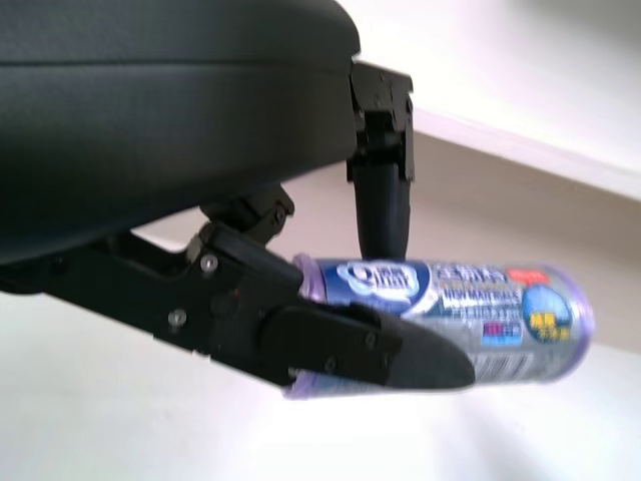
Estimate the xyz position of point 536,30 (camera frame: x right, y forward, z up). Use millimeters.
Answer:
(254, 457, 242)

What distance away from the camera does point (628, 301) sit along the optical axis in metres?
0.545

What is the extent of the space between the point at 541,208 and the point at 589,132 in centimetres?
11.3

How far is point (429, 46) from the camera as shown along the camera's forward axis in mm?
454

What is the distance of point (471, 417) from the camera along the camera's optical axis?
36.8 cm

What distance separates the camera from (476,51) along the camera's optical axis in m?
0.460

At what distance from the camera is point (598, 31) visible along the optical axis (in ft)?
1.517

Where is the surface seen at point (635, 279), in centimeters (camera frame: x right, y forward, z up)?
(43.2, 53.2, -5.8)

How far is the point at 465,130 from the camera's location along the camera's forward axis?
1.459ft

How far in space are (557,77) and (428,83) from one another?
164 millimetres

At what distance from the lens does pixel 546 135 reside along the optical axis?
1.618 ft

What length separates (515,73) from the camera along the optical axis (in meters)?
0.470

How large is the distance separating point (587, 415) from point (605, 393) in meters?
0.065

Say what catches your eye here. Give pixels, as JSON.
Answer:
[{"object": "purple can", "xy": [451, 317]}]

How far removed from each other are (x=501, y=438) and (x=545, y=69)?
0.419 metres
